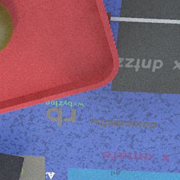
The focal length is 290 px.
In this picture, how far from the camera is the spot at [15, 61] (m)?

0.226 m.

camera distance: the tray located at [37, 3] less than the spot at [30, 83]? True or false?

True.

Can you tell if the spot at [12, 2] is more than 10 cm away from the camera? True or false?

True.

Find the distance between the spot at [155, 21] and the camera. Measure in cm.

21.5 cm.

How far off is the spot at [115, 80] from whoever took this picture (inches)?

9.5 in.

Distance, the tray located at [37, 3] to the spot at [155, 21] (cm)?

8.7 cm.

